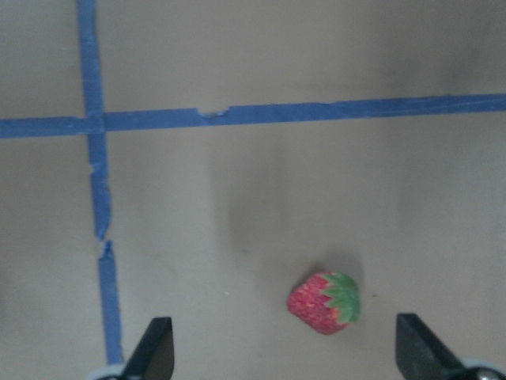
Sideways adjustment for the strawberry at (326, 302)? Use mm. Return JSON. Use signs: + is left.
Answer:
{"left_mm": -24}
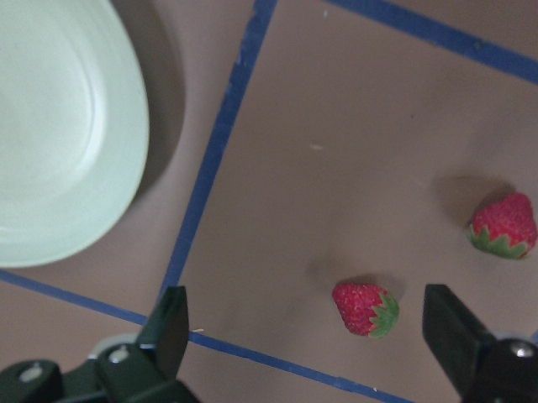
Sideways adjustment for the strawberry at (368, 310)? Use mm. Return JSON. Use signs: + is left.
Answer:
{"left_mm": -42}
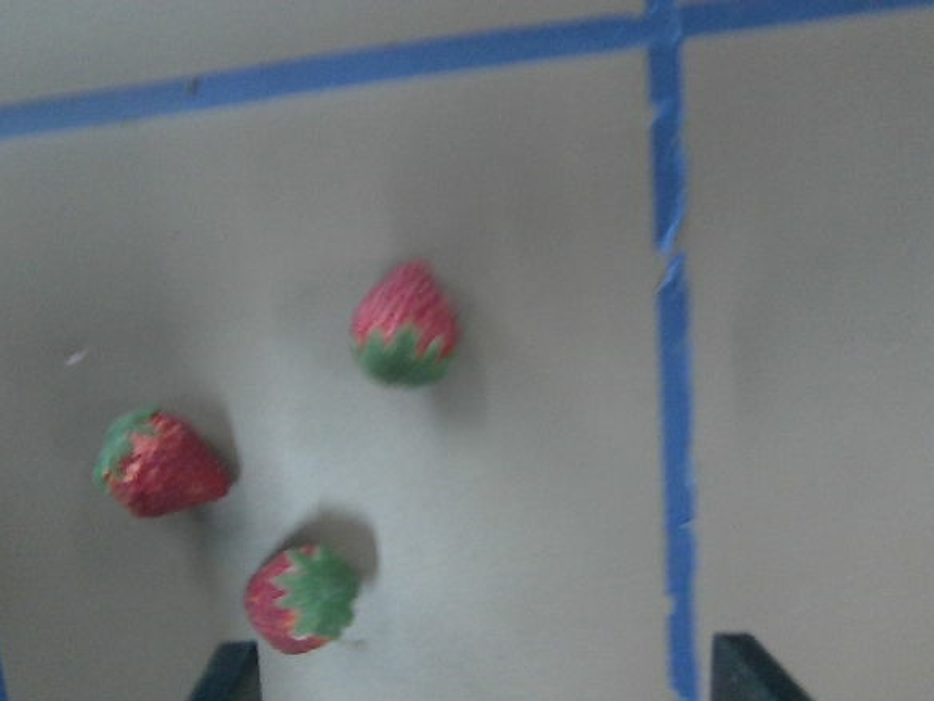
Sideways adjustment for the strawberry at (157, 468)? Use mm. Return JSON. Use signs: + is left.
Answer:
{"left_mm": 91}
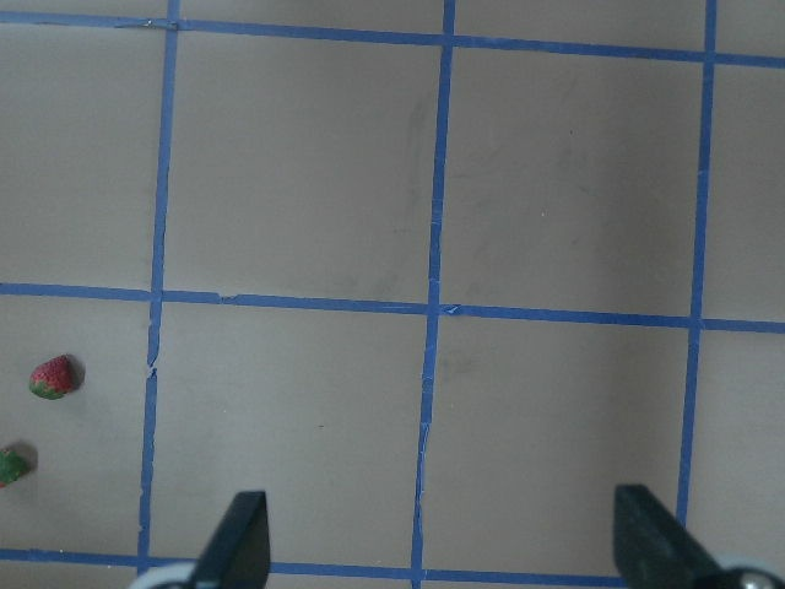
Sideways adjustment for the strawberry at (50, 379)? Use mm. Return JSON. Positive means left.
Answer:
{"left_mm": 301}
